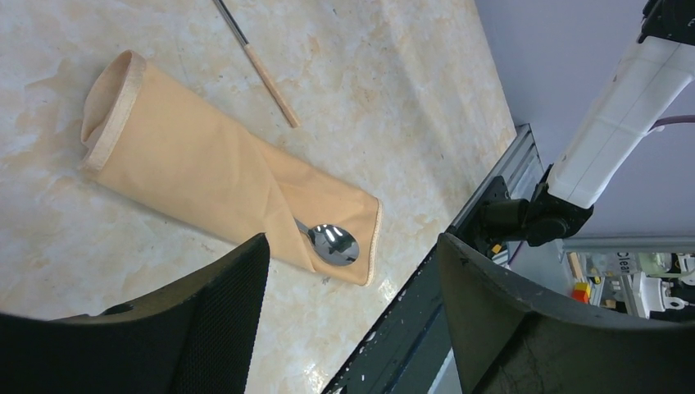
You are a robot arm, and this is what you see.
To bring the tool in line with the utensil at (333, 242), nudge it left.
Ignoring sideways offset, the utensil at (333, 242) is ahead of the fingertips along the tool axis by 0.09m.
